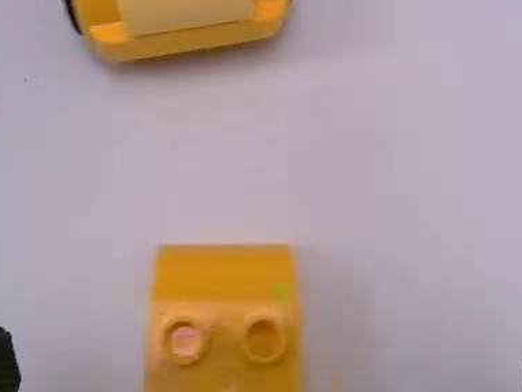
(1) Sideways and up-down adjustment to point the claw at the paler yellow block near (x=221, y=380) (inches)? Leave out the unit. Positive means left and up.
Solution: [0.4, -0.4]
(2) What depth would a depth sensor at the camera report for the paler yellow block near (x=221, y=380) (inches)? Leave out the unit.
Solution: 4.0
